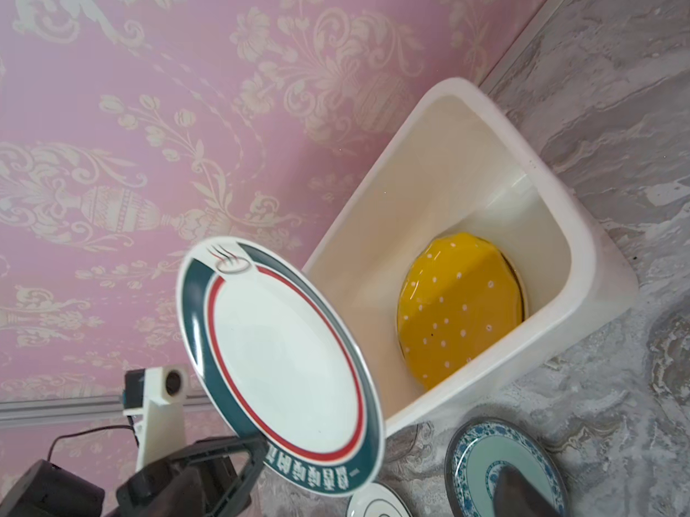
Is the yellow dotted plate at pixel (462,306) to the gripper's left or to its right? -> right
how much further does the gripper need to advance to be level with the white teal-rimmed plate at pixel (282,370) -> 5.8 in
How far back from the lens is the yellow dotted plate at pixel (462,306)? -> 18.4 in
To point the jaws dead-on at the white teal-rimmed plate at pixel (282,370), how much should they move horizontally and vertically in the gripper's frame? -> left: 1.7 in, down: 3.4 in
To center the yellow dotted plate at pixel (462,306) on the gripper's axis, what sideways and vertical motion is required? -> right: 5.9 in, down: 6.1 in
